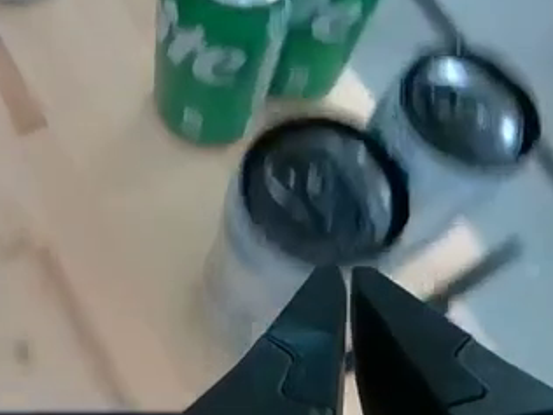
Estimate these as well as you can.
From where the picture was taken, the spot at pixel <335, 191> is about 17.5 centimeters away.
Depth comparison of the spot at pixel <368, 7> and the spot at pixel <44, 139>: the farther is the spot at pixel <44, 139>.
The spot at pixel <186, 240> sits 32.1 centimeters from the camera.
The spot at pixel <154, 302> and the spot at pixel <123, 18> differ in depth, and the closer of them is the spot at pixel <154, 302>.
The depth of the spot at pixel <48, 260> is 44.6 centimeters.
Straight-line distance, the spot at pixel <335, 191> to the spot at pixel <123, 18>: 25.7 centimeters.
